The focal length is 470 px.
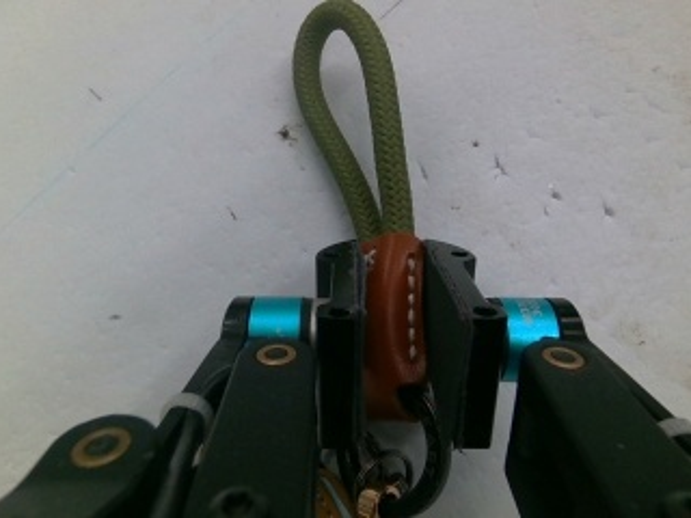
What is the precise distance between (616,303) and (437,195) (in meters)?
0.052

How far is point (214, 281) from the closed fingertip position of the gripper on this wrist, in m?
0.043

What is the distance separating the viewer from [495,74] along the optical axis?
0.440ft

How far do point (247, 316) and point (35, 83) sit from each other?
11.1 centimetres

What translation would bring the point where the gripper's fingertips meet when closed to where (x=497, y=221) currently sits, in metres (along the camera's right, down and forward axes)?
(0.030, -0.017, 0.009)

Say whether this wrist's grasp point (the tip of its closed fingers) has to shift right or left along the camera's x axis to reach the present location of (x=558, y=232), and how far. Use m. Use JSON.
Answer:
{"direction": "right", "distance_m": 0.045}

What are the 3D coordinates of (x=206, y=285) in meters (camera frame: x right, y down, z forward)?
(-0.035, 0.007, 0.119)

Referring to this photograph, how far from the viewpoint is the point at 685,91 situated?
0.132 metres

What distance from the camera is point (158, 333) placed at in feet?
0.381

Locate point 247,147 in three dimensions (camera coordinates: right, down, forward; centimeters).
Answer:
(-2.7, -3.1, 12.9)

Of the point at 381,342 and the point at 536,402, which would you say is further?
the point at 381,342

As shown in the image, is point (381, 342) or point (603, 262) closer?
point (381, 342)

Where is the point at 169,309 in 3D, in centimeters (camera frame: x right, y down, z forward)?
(-4.4, 1.3, 11.8)

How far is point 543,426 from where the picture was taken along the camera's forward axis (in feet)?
0.205

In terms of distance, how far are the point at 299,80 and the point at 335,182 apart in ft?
0.089

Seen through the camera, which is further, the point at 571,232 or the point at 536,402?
the point at 571,232

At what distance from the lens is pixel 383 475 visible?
0.279 feet

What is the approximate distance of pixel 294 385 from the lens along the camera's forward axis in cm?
6.3

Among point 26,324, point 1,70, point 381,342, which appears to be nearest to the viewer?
point 381,342

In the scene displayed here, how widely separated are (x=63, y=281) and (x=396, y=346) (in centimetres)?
9.0

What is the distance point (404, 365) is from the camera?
8.4 centimetres

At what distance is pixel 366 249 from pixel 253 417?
0.047 meters

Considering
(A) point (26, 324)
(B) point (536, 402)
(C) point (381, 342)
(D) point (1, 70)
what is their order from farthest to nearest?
1. (D) point (1, 70)
2. (A) point (26, 324)
3. (C) point (381, 342)
4. (B) point (536, 402)

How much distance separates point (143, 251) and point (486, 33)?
11.6cm

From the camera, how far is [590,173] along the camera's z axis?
12.6cm

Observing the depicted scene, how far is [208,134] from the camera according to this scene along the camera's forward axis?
0.428 feet

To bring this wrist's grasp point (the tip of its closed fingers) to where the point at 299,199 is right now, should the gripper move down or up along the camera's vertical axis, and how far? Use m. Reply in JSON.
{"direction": "up", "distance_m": 0.023}
